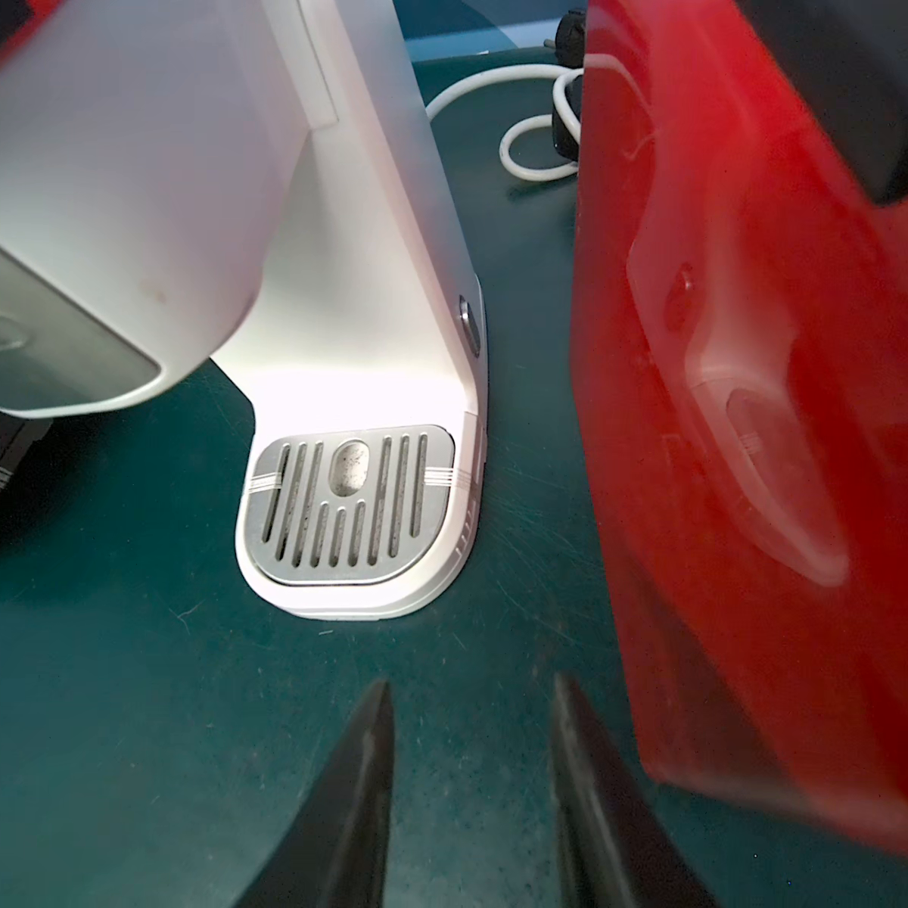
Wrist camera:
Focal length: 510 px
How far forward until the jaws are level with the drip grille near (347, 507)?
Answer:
0.138 m
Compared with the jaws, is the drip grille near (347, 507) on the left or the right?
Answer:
left
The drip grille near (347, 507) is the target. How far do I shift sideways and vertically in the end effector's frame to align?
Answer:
left: 0.053 m and down: 0.043 m
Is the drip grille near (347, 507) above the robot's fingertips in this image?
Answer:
yes
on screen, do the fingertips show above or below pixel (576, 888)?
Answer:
above
